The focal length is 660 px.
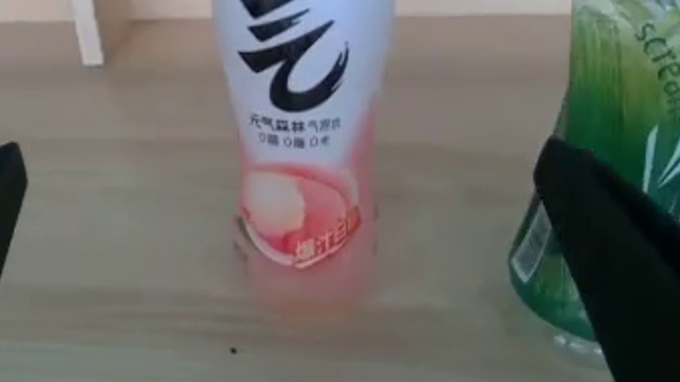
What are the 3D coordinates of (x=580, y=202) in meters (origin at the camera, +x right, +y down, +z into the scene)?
(0.039, 0.002, 0.115)

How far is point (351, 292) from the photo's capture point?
292mm

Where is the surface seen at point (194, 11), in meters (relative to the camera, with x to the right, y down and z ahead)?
(-0.123, -0.152, 0.540)

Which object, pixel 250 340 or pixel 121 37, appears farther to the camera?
pixel 121 37

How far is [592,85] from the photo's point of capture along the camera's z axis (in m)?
0.232

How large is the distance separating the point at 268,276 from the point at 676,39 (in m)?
0.165

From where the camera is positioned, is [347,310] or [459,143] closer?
[347,310]

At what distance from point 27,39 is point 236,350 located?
385mm

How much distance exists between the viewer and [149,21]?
53.9 cm

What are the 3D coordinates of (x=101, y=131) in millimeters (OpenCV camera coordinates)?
(-152, -38, 403)

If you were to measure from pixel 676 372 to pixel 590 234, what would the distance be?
2.6 cm

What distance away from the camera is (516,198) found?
0.353 m

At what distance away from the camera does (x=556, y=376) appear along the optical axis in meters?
0.268

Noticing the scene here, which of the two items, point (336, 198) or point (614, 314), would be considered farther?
point (336, 198)

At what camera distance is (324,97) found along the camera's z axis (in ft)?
0.755

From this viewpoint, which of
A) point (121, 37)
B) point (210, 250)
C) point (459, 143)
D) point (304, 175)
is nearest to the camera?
point (304, 175)

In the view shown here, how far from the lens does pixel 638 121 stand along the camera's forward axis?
0.223 metres

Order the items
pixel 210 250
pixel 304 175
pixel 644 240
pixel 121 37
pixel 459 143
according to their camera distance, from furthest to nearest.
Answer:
pixel 121 37, pixel 459 143, pixel 210 250, pixel 304 175, pixel 644 240

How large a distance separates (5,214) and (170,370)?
17.1 cm

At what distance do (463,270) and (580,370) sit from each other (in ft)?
0.211

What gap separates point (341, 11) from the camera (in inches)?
8.39

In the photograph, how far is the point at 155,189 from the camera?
35.4 centimetres

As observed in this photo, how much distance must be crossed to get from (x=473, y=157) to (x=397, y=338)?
138 millimetres
